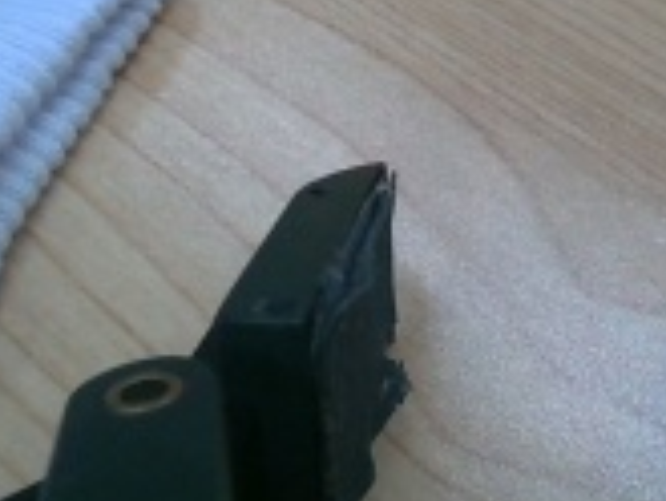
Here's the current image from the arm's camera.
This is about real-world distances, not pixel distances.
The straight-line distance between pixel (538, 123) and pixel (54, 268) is seven centimetres.
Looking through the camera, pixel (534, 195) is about twelve centimetres away.
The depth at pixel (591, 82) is twelve centimetres.
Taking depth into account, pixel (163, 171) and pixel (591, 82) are six centimetres apart.
